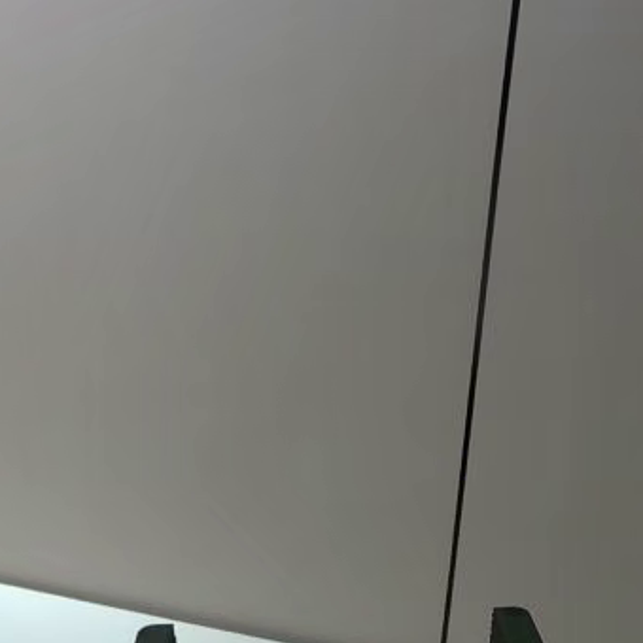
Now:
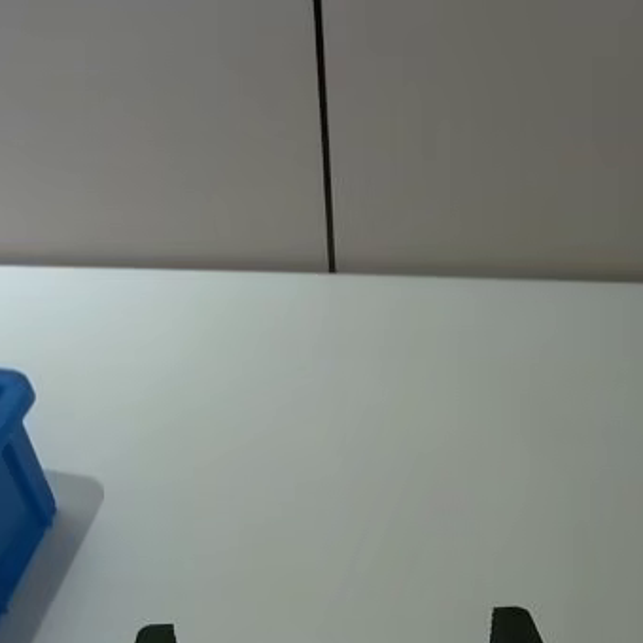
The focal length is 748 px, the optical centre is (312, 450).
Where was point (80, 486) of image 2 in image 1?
out of view
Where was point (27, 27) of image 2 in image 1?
[242, 470]
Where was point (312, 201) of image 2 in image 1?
[431, 615]
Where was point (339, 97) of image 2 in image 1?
[464, 551]
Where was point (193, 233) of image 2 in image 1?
[330, 621]
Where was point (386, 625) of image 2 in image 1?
out of view
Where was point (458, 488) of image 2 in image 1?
out of view
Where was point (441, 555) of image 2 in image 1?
out of view
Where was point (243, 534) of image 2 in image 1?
out of view
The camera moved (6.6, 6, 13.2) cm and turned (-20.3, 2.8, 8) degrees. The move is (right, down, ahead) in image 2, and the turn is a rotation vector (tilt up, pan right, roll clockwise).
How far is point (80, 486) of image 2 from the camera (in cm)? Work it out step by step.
Match in image 1: out of view, so can't triangulate
Depth ≈ 35.6 cm
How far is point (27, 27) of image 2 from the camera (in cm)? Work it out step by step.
Match in image 1: (242, 470)
Lens distortion: too large to triangulate
Depth ≈ 40.8 cm
